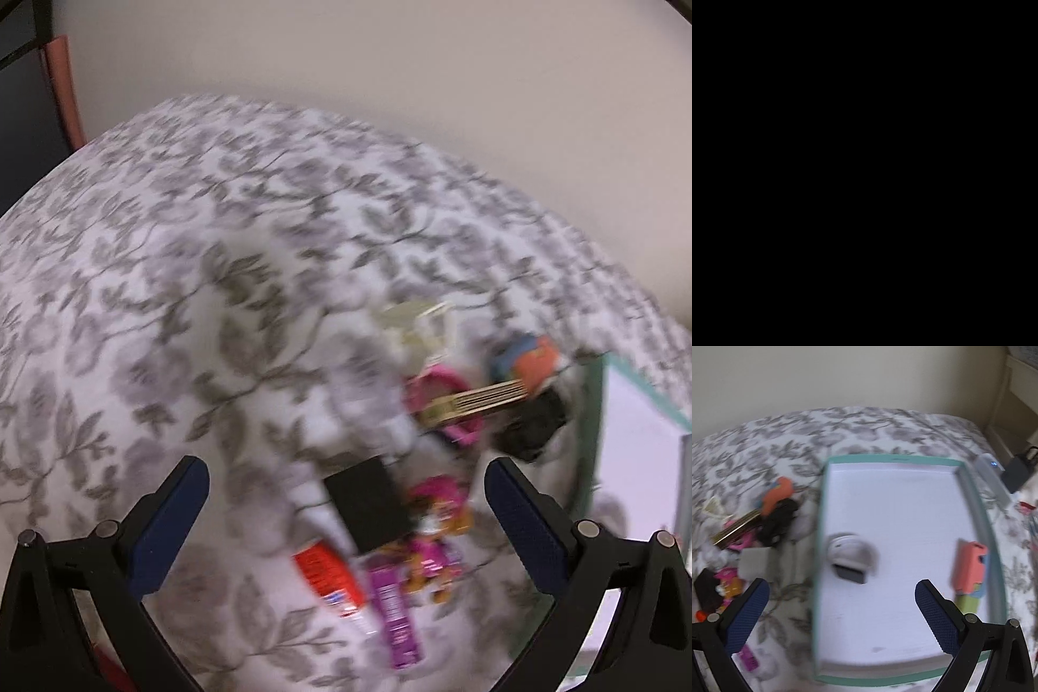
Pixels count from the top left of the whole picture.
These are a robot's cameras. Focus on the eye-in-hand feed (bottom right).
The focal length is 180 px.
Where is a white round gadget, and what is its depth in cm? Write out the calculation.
Pixel: (852, 552)
Opposite edges: (827, 553), (876, 563)
Size in the image = √((876 - 827)² + (563 - 553)²) = 50 px
Real size ≈ 5.7 cm
Distance from the camera = focal length × real size / size in the image = 180 × 5.7 / 50 = 20.5 cm
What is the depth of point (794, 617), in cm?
18.9
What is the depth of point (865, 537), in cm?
22.5
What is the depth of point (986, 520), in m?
0.19
